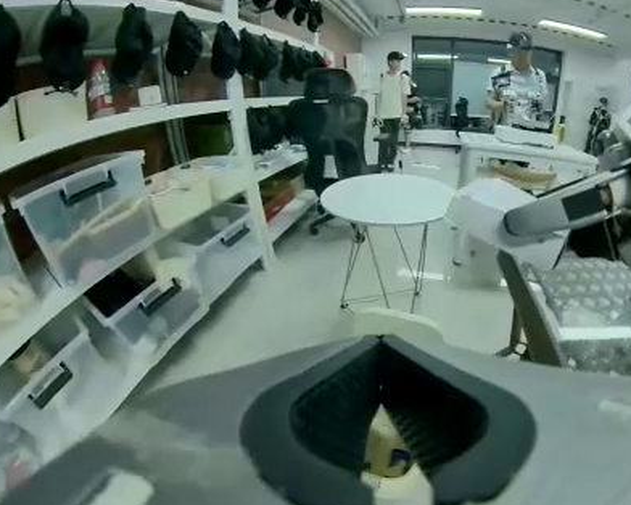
Input: Which is closer: the spot at (203, 151), the spot at (247, 161)?
Output: the spot at (247, 161)
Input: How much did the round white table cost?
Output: I can't tell from the photo.
Input: I'm trying to tell which is farther from the camera, the spot at (248, 282) or the spot at (375, 55).
Output: the spot at (375, 55)
Input: please estimate depth for the spot at (433, 267)
Output: 1.40 metres
Input: I'd like the distance from the camera to the bin lid located at (396, 314).
Output: 0.42 metres
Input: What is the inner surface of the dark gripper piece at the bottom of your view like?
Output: It is covered in fine ridges.
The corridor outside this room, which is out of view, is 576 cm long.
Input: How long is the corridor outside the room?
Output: The corridor is 576 cm long.
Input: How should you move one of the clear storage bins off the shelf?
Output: Support it from below and keep it level.
